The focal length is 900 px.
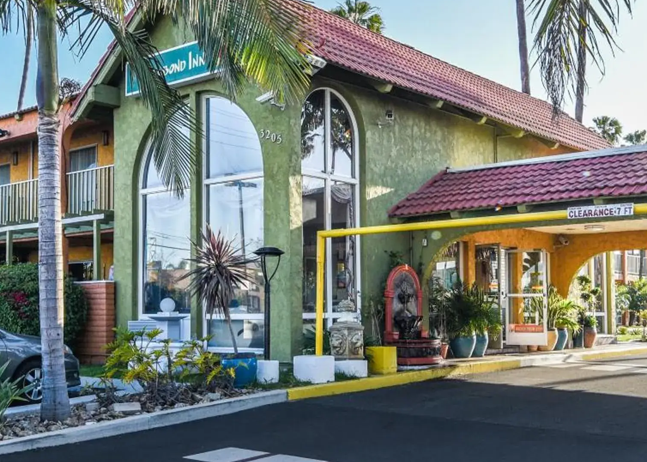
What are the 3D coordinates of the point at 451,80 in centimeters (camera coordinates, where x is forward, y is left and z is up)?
(1976, -276, 329)

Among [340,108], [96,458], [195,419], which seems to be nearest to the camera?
[96,458]

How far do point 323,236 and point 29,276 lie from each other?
6524 millimetres

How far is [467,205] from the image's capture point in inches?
623

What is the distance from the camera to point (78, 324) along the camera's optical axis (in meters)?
17.1

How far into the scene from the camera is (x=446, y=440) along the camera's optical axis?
31.5 feet

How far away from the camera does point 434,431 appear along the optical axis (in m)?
10.1

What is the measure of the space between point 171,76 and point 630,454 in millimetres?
10142

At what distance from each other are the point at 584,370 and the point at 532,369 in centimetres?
94

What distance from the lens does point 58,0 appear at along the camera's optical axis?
10.5 m

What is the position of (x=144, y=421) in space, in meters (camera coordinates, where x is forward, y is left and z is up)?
(10.34, 2.08, -2.20)

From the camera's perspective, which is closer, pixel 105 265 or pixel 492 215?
pixel 492 215

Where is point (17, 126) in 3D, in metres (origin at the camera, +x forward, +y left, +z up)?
(21.19, 7.40, 2.53)

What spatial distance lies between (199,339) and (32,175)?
9.86 m

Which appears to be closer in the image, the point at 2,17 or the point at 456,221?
the point at 2,17

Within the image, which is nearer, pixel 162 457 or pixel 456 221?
pixel 162 457

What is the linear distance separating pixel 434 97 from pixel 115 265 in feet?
22.3

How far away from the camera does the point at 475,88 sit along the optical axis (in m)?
20.8

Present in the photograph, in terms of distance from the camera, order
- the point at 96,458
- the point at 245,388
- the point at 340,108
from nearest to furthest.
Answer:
the point at 96,458, the point at 245,388, the point at 340,108

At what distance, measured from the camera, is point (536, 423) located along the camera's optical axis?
35.3 ft

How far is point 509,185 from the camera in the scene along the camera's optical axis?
16209mm

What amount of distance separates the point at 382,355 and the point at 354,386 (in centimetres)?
128

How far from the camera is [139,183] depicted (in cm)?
1685
